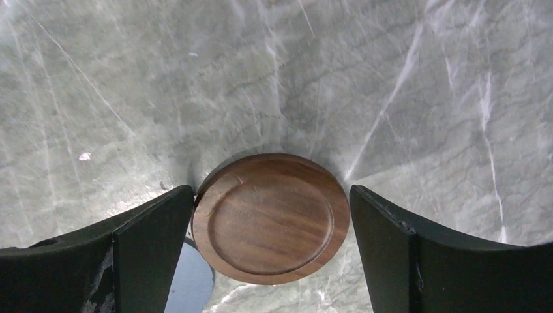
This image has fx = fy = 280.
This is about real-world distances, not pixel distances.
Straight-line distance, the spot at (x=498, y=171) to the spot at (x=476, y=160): 0.02 meters.
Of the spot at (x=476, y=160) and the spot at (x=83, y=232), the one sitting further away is the spot at (x=476, y=160).
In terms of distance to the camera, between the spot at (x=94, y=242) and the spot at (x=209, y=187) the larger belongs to the spot at (x=209, y=187).
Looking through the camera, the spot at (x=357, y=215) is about 0.13 meters away.
